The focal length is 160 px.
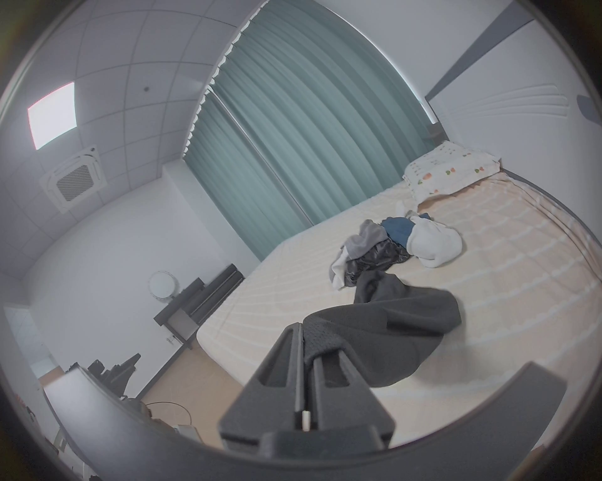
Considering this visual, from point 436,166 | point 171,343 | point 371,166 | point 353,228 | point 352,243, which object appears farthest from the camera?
point 171,343

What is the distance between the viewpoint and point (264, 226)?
2677 mm

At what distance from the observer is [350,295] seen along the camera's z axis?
51.0 centimetres

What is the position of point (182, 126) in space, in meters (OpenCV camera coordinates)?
(-1.956, -1.908, 1.975)

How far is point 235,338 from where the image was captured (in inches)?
27.78

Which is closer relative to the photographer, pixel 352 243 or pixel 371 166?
pixel 352 243

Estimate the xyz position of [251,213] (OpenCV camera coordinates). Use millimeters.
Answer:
(-815, -461, 2633)

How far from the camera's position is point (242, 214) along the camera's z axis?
276.2cm

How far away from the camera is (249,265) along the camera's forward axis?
3.13 m

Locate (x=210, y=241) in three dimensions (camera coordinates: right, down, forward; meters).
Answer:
(-1.719, 0.023, 2.859)

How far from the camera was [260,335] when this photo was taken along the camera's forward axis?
619 mm

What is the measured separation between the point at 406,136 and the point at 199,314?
3.53 m

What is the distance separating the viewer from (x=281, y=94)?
4.524ft

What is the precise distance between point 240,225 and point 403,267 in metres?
2.95

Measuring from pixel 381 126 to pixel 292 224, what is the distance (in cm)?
165.3

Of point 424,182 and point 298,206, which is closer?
point 424,182

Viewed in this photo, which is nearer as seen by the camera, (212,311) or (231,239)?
(212,311)

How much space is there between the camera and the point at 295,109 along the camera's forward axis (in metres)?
1.43

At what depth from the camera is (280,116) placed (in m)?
1.54

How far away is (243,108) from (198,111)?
1.03m

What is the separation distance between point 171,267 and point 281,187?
2.38 meters

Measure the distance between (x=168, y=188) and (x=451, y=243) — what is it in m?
3.98

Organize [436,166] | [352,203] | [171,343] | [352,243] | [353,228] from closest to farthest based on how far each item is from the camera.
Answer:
1. [352,243]
2. [436,166]
3. [353,228]
4. [352,203]
5. [171,343]
